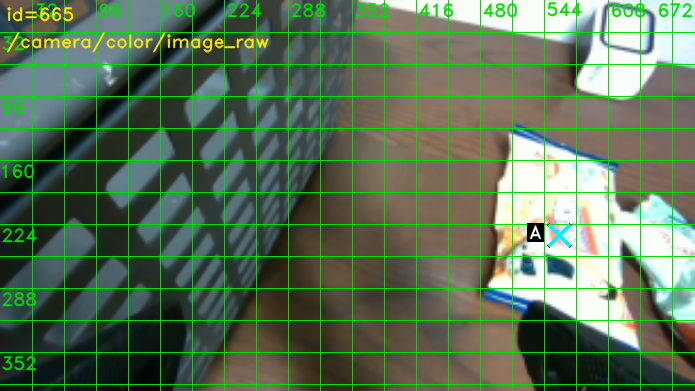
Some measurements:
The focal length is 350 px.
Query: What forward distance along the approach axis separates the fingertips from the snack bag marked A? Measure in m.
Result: 0.218 meters.
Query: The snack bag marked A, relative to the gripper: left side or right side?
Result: Right.
